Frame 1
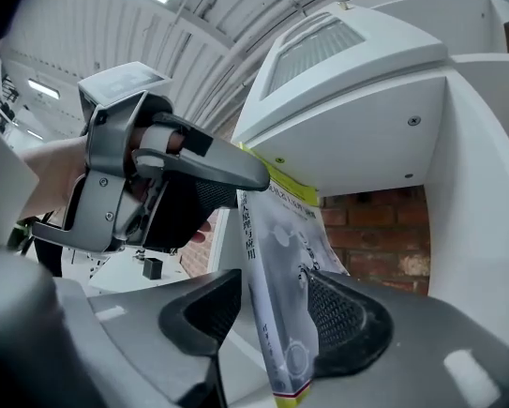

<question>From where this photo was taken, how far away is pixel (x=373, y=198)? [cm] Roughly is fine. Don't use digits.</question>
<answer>Twenty-nine centimetres.</answer>
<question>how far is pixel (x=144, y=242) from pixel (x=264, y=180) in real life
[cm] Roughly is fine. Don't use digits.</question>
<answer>Twelve centimetres.</answer>
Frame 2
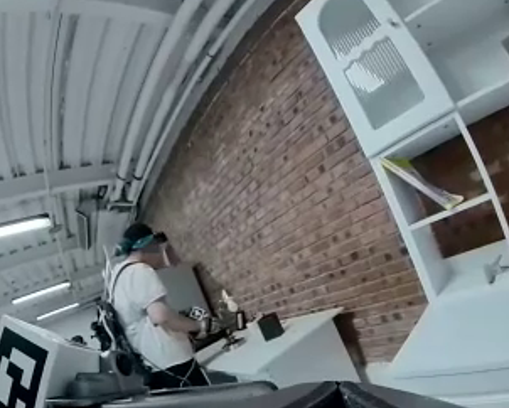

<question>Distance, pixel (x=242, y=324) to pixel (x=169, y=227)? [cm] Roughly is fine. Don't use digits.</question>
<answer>One hundred forty-two centimetres.</answer>
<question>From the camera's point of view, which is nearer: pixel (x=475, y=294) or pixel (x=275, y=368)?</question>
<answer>Pixel (x=475, y=294).</answer>
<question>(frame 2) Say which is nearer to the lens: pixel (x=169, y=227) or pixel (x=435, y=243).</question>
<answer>Pixel (x=435, y=243).</answer>
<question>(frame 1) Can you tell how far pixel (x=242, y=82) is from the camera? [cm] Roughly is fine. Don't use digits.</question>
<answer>One hundred seventeen centimetres.</answer>
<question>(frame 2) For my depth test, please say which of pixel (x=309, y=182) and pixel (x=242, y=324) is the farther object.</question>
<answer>Pixel (x=242, y=324).</answer>
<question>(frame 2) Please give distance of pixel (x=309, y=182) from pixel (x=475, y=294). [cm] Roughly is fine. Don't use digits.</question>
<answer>Ninety-eight centimetres.</answer>
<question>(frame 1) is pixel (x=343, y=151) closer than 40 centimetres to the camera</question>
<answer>Yes.</answer>
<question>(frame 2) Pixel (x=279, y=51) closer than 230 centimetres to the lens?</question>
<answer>Yes.</answer>
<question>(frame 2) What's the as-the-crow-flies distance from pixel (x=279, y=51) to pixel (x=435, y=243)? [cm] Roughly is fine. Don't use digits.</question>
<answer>One hundred thirty-five centimetres.</answer>
